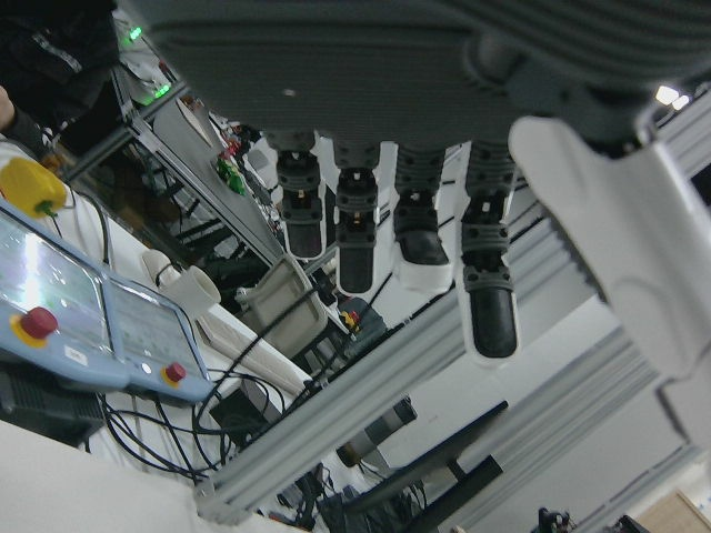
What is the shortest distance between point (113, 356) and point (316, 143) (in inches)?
18.09

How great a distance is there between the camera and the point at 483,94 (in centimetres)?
10.9

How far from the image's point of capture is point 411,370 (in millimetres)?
507

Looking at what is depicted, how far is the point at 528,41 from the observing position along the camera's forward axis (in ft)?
0.26

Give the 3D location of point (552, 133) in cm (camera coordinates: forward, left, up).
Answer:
(9.0, -3.4, 2.3)

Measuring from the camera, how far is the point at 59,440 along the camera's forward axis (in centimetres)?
49.4

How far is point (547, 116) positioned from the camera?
9.2cm

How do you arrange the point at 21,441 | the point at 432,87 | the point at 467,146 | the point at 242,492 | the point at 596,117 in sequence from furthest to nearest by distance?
the point at 242,492, the point at 21,441, the point at 467,146, the point at 432,87, the point at 596,117

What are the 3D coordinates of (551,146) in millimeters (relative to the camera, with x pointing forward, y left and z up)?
(91, -34, 21)

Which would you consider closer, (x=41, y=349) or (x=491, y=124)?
(x=491, y=124)

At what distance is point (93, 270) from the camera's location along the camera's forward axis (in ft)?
2.20

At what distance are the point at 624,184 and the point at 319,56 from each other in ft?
0.20

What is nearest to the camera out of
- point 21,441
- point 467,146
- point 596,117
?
point 596,117

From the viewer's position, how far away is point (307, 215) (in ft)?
0.79

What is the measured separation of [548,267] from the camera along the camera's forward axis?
487 millimetres

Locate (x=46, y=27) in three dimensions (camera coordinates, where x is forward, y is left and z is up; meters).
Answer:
(1.125, 0.685, 0.522)

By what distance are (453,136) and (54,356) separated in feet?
1.56

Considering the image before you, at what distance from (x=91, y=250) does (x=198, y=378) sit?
0.965 feet

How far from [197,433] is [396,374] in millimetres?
397

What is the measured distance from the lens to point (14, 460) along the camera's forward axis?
1.261 ft

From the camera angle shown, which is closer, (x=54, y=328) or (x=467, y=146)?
(x=467, y=146)

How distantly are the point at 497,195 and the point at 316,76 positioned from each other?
10.6 cm
